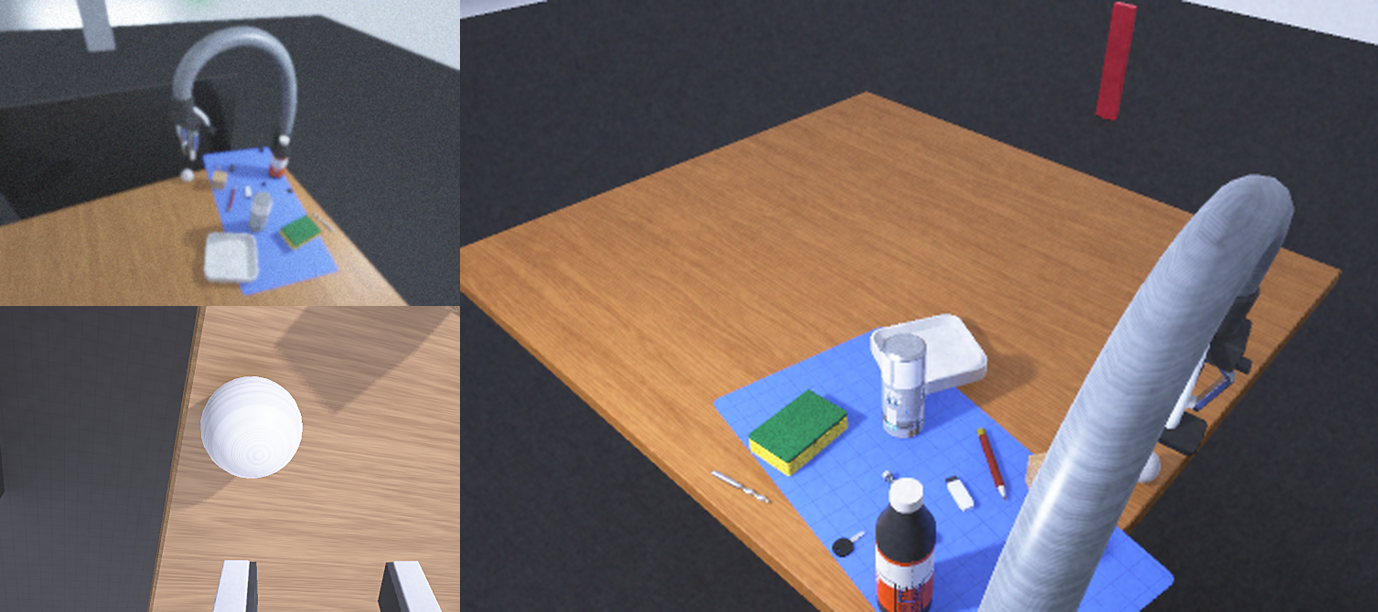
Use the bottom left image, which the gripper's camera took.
> Camera view: the ball left or right of the gripper?
left
> Would the hand remain short of the ball following a 10 centimetres forward move along its axis? Yes or no?
no
> For the gripper to line up with the ball, what vertical move in the gripper's own frame is needed?
up by 0.4 centimetres
